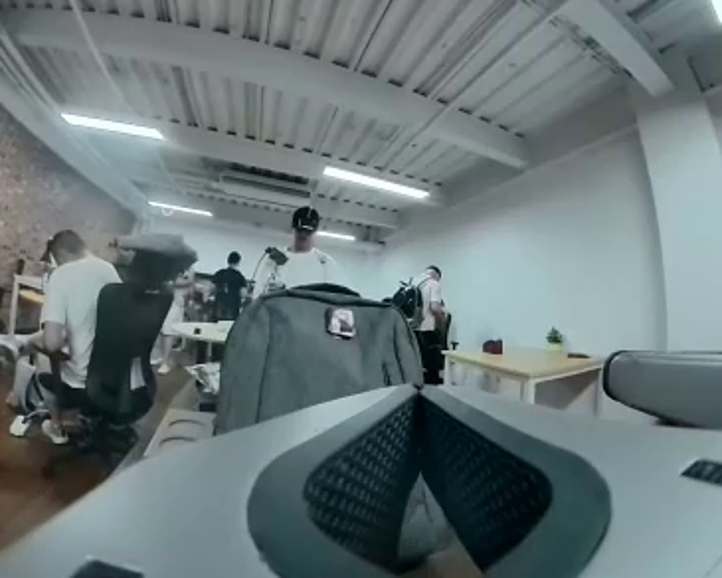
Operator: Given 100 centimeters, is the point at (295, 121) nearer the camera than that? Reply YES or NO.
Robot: NO
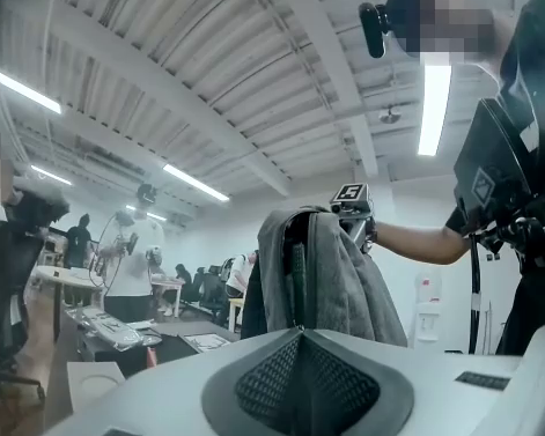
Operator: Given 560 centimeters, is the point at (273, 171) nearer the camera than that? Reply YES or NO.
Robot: YES
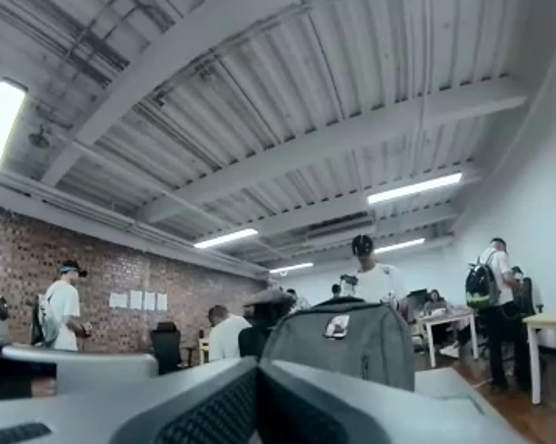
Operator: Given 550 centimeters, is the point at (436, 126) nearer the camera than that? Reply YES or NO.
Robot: YES
